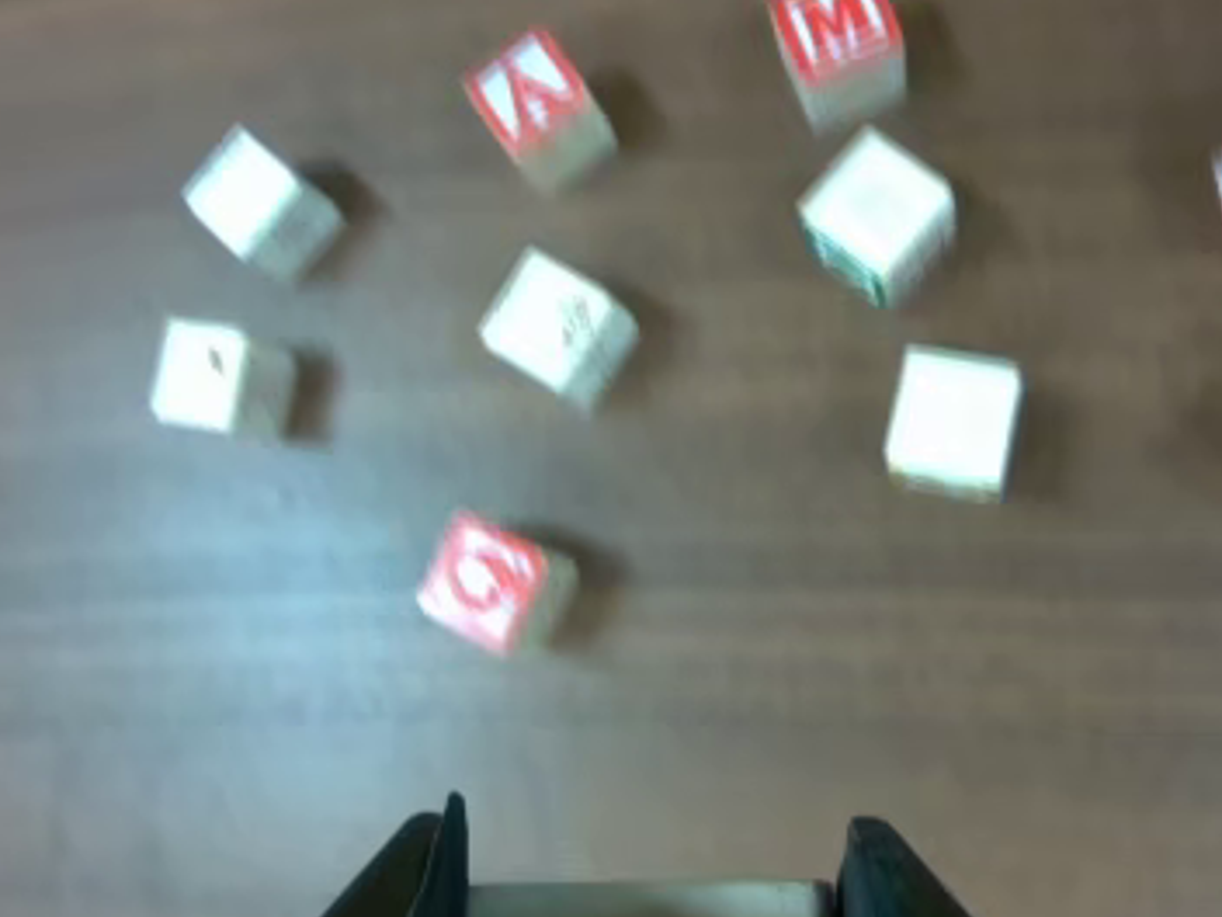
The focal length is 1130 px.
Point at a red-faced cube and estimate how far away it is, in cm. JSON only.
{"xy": [841, 39], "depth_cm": 31.3}
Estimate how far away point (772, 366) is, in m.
0.335
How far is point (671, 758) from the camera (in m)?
0.323
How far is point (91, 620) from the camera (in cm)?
37.8
